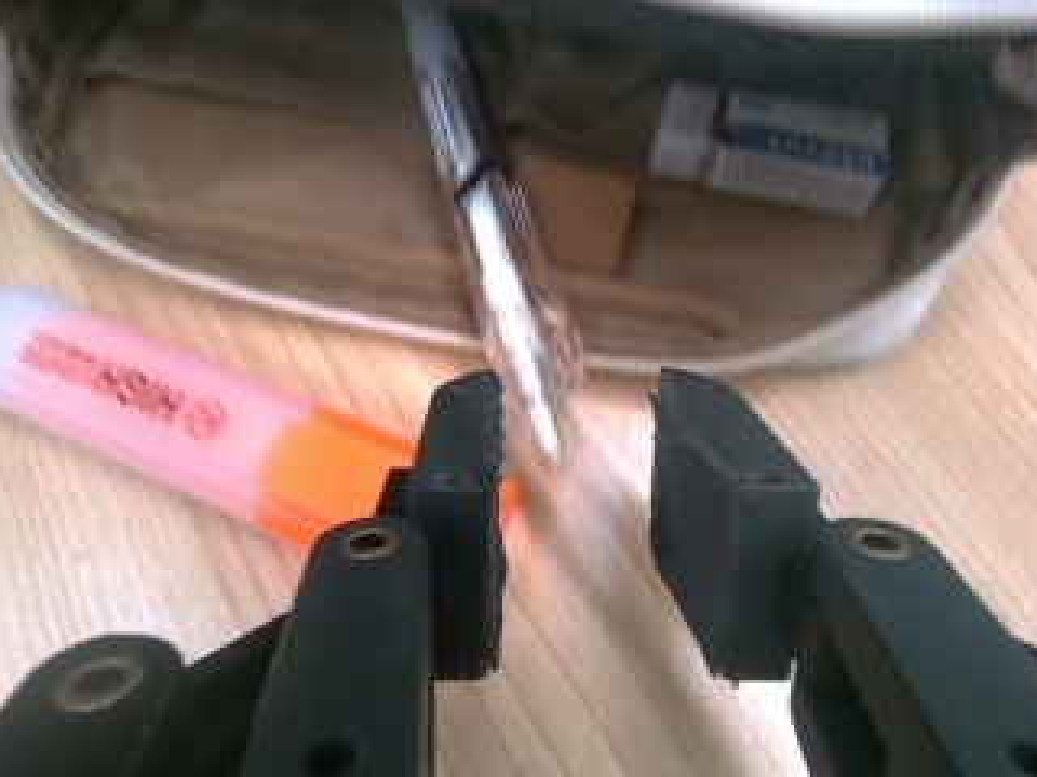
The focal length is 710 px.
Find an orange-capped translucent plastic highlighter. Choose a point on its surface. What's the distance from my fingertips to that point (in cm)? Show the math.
Where the fingertips would meet: at (573, 428), depth ≈ 11.2 cm
Orange-capped translucent plastic highlighter: at (277, 461), depth ≈ 12.3 cm
Forward = object depth − fingertip depth = 12.3 − 11.2 = 1.1 cm
Right of the fingertips ≈ -5.1 cm
Down from the fingertips ≈ 0.6 cm
Distance = √(forward² + right² + down²) = √(1.1² + (-5.1)² + 0.6²) = 5.3 cm
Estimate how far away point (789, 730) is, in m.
0.111
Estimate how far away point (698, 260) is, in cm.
13.6
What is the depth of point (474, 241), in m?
0.129
